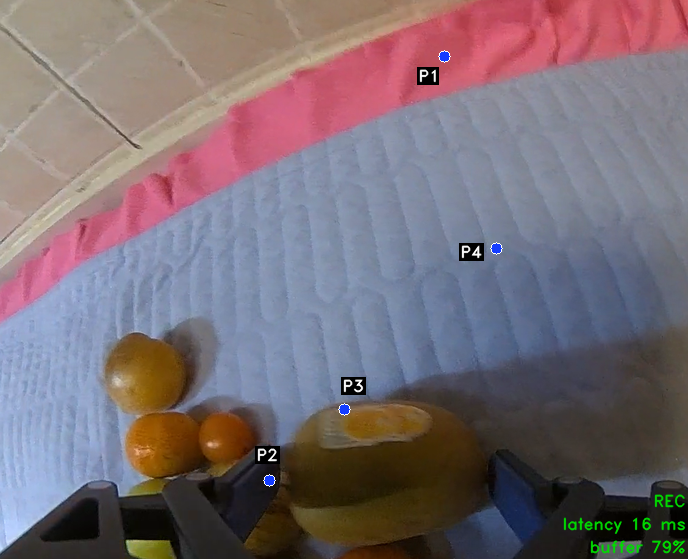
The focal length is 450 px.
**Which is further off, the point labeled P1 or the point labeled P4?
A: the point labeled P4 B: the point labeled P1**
B

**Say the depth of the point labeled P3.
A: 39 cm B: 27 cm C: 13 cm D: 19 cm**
C

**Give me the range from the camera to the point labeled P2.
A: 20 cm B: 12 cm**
B

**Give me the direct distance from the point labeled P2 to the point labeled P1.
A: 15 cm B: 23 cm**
B

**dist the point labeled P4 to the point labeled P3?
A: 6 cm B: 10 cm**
B

